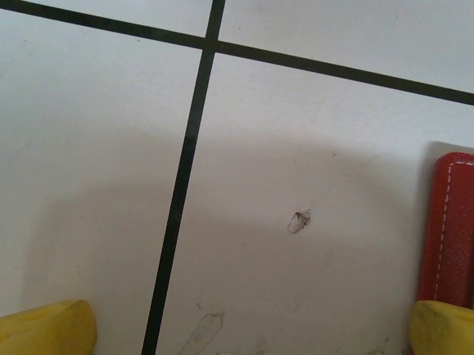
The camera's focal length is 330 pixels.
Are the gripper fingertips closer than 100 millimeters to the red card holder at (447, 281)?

Yes

